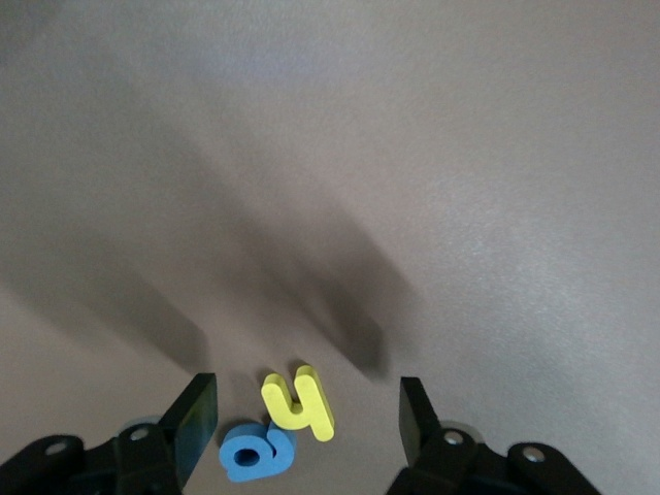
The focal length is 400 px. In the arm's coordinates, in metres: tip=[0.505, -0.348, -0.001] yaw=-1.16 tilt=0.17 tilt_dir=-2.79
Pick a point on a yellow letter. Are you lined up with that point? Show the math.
Yellow letter: pixel (290, 415)
Going straight down, the gripper lands at: (308, 403)
Error right in the picture ≈ -0.007 m
Error up in the picture ≈ -0.004 m
Picture right, in the arm's axes = (cos(yaw), sin(yaw)) = (cos(-1.16), sin(-1.16)) = (0.399, -0.917)
Picture up, in the arm's axes = (-sin(yaw), cos(yaw)) = (0.917, 0.399)
Move = error right × picture right + error up × picture up = -0.007 × (0.399, -0.917) + (-0.004) × (0.917, 0.399) = (-0.006, 0.005) m
New position = tip + move = (0.505, -0.348) + (-0.006, 0.005) = (0.499, -0.343) m
Length of the move = √((-0.006)² + 0.005²) = 0.008 m
Lined up (within 0.02 m)? 0.008 < 0.02, so yes
